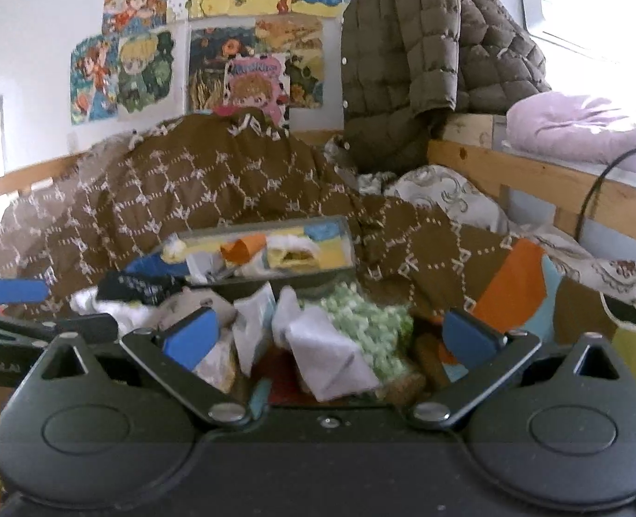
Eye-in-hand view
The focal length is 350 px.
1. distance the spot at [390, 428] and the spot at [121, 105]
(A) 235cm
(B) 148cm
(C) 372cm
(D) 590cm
B
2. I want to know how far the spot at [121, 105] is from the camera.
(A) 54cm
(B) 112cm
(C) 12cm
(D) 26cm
B
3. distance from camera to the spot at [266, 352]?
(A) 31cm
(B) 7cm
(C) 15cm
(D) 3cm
A
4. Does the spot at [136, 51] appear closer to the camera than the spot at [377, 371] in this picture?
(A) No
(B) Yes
A
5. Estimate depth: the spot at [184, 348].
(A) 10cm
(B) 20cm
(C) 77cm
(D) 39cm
A
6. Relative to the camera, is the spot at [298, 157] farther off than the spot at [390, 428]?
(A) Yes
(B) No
A
